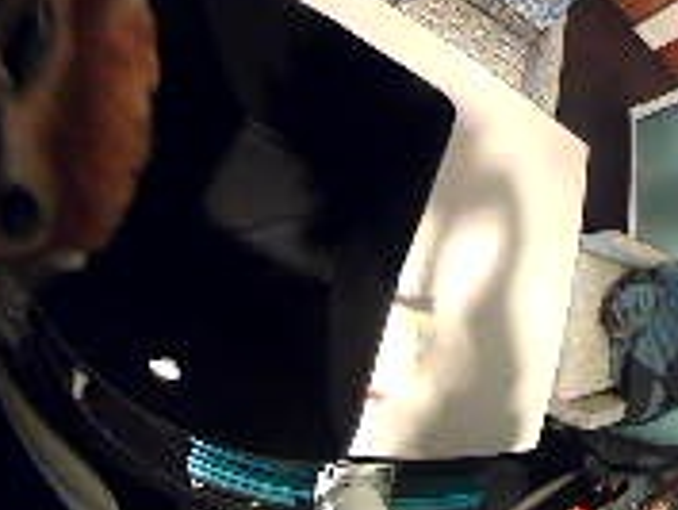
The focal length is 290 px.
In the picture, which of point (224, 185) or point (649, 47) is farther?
point (649, 47)

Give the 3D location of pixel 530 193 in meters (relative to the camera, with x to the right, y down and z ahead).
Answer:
(0.399, -0.119, 0.513)

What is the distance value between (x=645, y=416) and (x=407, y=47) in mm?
1598

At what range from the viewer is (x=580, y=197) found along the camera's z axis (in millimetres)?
533

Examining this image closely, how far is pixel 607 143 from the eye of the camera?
1493 millimetres

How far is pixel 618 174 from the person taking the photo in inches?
59.11

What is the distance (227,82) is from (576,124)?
2.259 meters

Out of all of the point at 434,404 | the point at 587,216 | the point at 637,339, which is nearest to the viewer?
the point at 434,404

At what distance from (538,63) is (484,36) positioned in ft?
0.862

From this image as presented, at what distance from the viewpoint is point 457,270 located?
493 mm

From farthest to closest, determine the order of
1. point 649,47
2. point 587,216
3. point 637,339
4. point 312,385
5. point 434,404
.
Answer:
point 649,47 → point 587,216 → point 637,339 → point 434,404 → point 312,385

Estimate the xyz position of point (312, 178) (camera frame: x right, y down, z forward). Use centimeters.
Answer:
(-4.5, -11.3, 45.3)

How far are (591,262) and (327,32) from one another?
1280 millimetres

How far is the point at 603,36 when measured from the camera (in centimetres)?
153.0

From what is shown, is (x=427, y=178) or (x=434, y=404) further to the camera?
(x=434, y=404)

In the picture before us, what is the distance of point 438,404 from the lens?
489 mm

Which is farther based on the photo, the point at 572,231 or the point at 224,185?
the point at 572,231

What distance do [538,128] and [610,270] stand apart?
0.918m

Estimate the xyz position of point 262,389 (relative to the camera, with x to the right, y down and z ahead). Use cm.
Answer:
(-7.4, 11.6, 26.2)

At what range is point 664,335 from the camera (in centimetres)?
75.5

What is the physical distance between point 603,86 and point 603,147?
73.6cm

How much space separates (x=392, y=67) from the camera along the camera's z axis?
192mm

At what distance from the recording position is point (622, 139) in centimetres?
151.8
